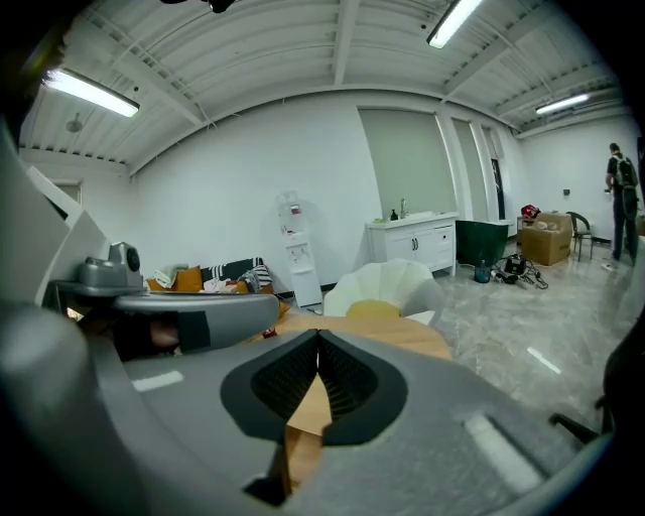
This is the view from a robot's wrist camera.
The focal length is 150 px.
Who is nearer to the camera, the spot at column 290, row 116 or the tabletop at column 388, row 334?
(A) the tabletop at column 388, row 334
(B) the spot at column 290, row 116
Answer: (A) the tabletop at column 388, row 334
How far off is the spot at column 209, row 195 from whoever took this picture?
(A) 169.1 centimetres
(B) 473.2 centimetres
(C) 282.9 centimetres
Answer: (A) 169.1 centimetres
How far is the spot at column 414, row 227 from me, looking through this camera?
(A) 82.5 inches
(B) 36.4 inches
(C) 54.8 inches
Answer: (C) 54.8 inches
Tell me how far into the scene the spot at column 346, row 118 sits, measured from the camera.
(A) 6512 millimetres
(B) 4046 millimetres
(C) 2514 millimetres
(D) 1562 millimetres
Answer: (D) 1562 millimetres
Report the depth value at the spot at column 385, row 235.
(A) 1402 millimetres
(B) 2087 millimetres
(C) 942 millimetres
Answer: (A) 1402 millimetres
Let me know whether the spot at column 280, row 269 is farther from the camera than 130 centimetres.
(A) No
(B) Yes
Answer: (B) Yes
